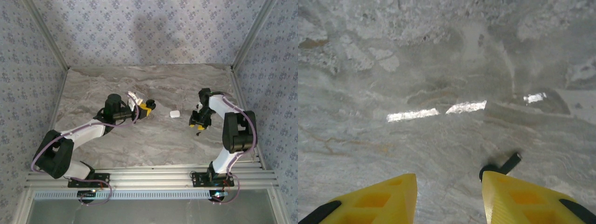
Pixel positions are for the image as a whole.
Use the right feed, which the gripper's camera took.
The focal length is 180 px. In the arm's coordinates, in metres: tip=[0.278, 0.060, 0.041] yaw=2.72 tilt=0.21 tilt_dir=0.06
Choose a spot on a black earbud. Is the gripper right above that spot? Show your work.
Black earbud: pixel (510, 163)
Going straight down, the gripper lands at: (458, 141)
Offset right in the image ≈ 0.035 m
Offset up in the image ≈ -0.012 m
Image right, in the arm's axes = (cos(yaw), sin(yaw)) = (cos(2.72), sin(2.72)) = (-0.912, 0.409)
Image up, in the arm's axes = (-sin(yaw), cos(yaw)) = (-0.409, -0.912)
Move = offset right × image right + offset up × image up = 0.035 × (-0.912, 0.409) + (-0.012) × (-0.409, -0.912) = (-0.027, 0.025) m
New position = tip + move = (0.278, 0.060) + (-0.027, 0.025) = (0.251, 0.085) m
Length of the move = √((-0.027)² + 0.025²) = 0.037 m
Lined up (within 0.02 m)? 0.037 ≥ 0.02, so no
